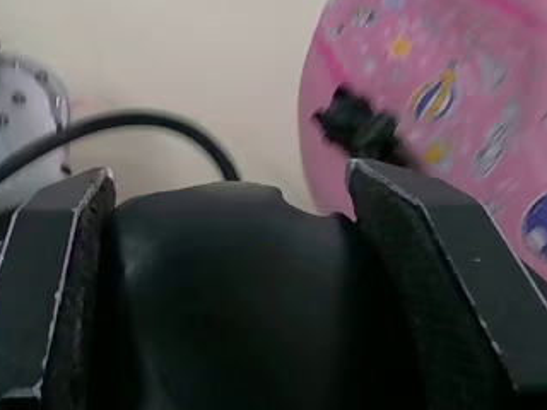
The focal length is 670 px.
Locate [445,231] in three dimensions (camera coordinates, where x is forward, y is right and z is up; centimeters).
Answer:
(7.4, 1.8, -0.3)

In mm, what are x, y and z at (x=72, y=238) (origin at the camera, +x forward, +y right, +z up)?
(73, -22, -4)

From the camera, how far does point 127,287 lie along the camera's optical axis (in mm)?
77

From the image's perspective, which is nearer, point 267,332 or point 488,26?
point 267,332

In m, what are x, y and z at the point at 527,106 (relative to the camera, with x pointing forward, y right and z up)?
(0.220, 0.079, 0.031)

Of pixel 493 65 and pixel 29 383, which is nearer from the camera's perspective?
pixel 29 383

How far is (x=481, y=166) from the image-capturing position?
0.750ft

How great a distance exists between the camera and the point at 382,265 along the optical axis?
88mm

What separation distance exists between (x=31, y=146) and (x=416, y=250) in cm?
19.2

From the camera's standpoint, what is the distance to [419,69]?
0.241 m

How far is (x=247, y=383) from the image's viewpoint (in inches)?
2.78

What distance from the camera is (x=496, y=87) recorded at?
22.3 centimetres

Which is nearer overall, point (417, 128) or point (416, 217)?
point (416, 217)

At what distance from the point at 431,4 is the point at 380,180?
0.554 ft

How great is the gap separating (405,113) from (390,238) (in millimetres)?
171

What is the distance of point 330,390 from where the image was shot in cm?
7.3

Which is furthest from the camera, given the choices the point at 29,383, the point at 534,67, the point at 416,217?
the point at 534,67

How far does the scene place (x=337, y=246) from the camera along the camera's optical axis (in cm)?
8.8

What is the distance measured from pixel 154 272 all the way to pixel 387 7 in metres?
0.204

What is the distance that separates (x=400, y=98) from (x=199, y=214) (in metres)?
0.177

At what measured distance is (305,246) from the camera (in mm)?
85

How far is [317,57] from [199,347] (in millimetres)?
238

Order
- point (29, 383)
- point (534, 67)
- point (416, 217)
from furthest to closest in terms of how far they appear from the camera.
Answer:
point (534, 67) > point (416, 217) > point (29, 383)
